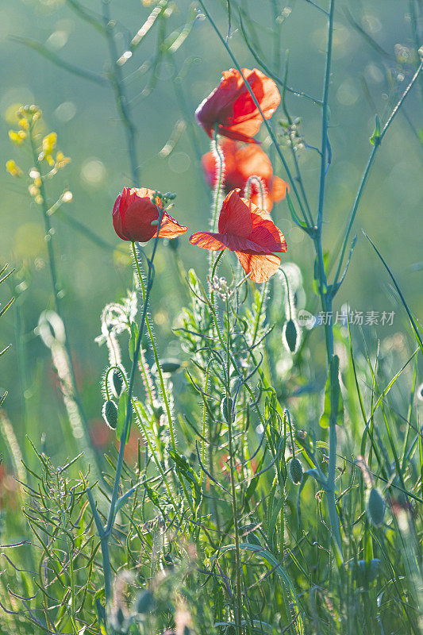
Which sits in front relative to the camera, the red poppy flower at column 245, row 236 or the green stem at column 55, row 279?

The red poppy flower.

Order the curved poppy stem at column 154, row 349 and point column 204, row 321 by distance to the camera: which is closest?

The curved poppy stem at column 154, row 349.

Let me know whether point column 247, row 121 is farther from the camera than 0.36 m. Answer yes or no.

Yes.

